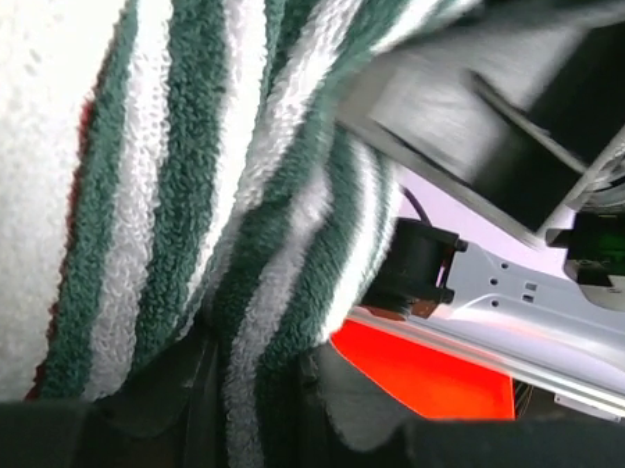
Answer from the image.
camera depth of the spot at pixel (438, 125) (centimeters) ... 13
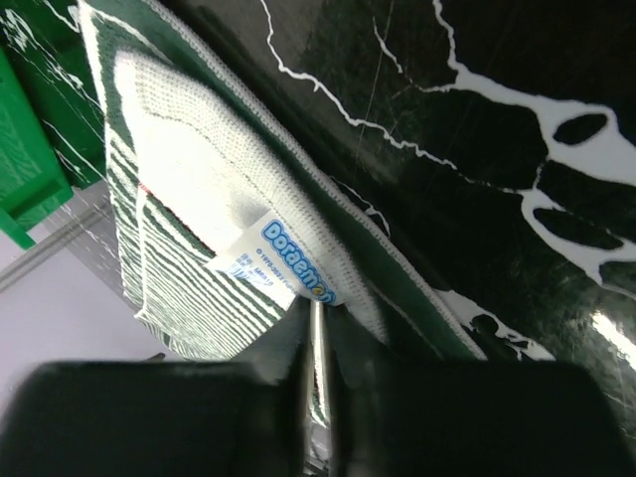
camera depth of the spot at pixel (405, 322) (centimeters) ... 12
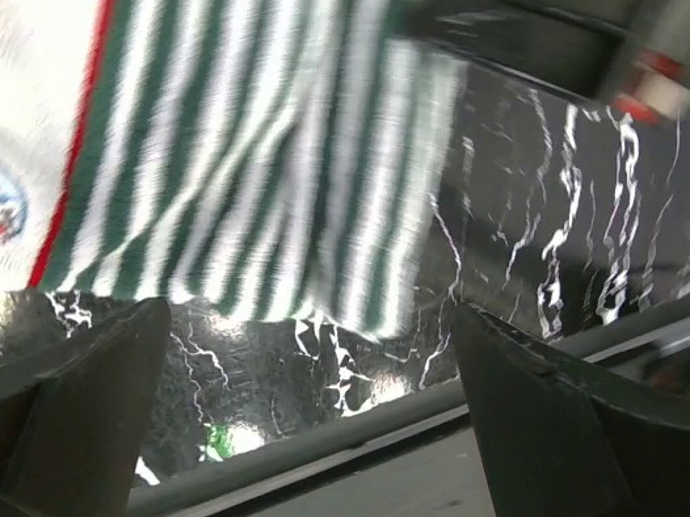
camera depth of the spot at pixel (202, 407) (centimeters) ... 26
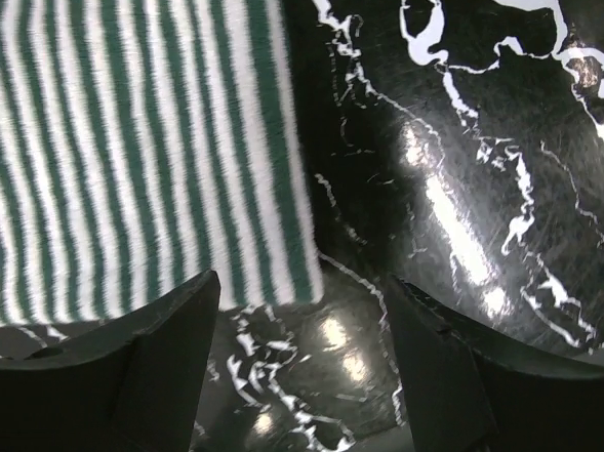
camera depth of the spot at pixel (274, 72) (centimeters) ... 20
